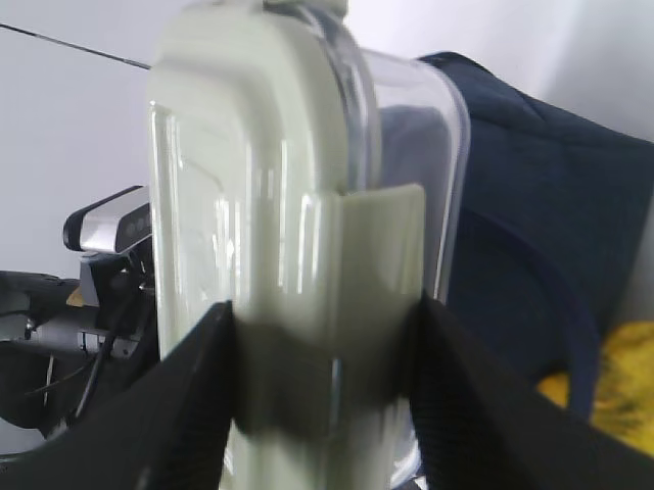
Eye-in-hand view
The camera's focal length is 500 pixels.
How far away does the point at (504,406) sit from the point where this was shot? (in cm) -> 7.5 centimeters
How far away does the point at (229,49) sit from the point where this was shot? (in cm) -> 10.2 centimeters
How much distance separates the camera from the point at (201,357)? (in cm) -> 8.9 centimeters
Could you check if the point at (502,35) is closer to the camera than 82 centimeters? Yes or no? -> yes
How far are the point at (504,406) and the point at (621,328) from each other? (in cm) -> 24.1 centimeters
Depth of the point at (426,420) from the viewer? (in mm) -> 101 millimeters
